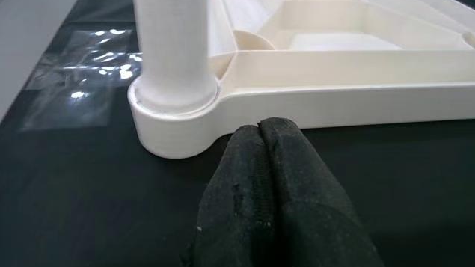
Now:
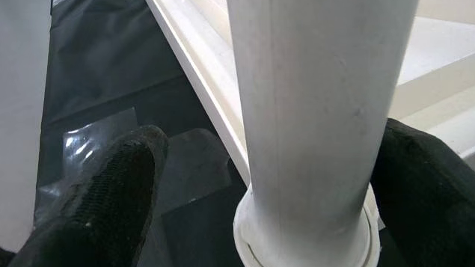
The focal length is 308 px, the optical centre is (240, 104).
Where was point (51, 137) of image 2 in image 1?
[65, 30]
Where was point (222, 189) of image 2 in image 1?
hidden
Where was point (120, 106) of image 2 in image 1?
[122, 27]
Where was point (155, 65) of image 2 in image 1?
hidden
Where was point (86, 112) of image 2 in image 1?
[96, 24]
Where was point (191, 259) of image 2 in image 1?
[123, 110]
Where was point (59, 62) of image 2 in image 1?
out of view
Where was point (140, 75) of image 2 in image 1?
hidden
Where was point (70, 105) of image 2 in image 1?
[88, 17]
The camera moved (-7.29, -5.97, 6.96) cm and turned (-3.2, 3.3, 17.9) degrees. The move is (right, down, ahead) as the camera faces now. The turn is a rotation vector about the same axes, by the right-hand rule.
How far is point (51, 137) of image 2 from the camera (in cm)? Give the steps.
Same point in image 1: (65, 30)
Lens distortion: small
With the camera's turn undone = (65, 30) rotated by (3.2, -3.3, -17.9) degrees = (21, 72)
Disparity in y = 72 - 137 = -65 px
Pixels from centre = 72 - 104 = -32 px
Depth = (focal length × move down - pixels from centre × move ahead) / disparity = (308 × (-5.97) - (-32) × 6.96) / (-65) = (-1838.76 - (-222.72)) / (-65) = -1616.04 / (-65) = 24.9 cm
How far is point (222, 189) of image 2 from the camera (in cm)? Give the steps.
Same point in image 1: hidden, so can't triangulate
Depth by eye ≈ 19.2 cm
